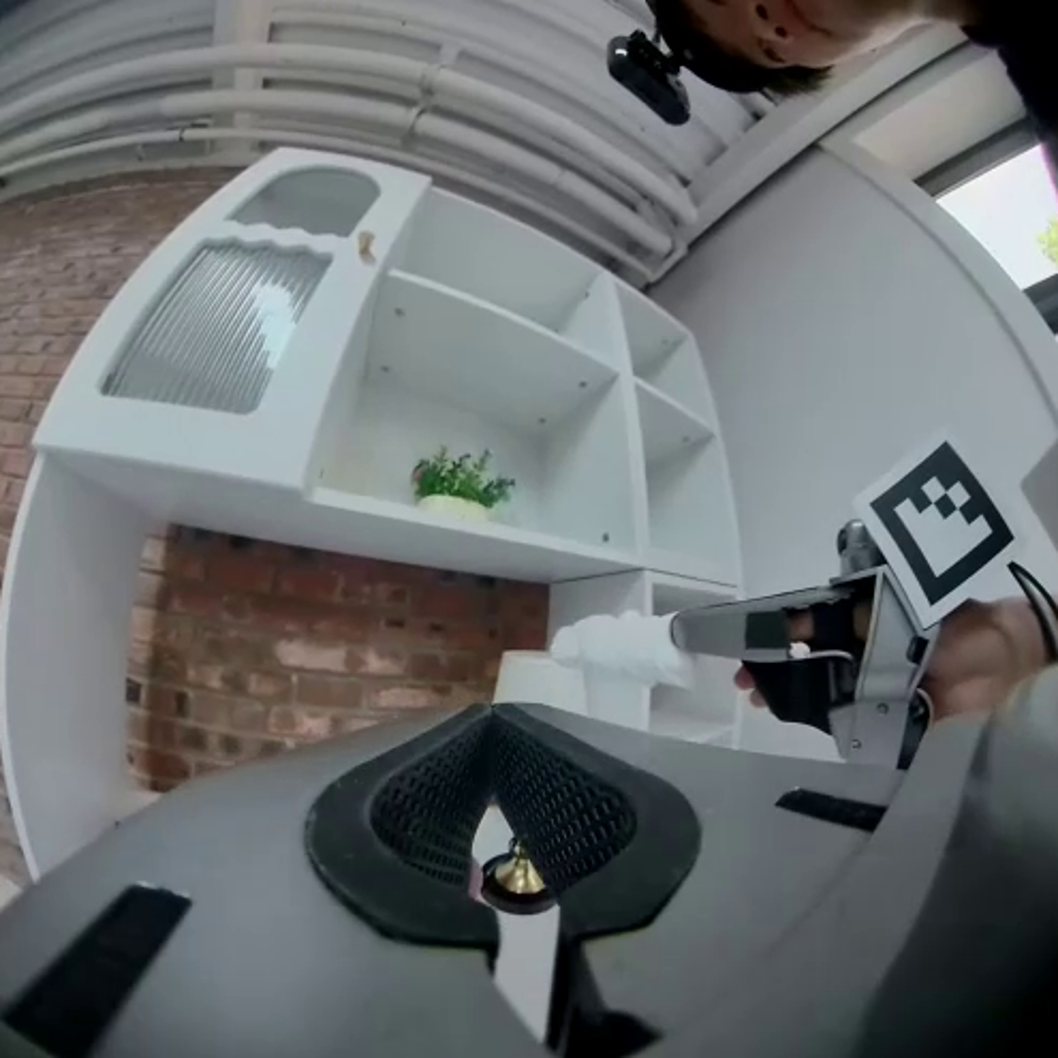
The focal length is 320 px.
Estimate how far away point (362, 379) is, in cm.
47.9
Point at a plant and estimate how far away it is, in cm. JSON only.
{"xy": [458, 477], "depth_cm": 48.3}
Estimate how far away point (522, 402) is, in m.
0.57
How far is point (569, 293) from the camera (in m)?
0.61
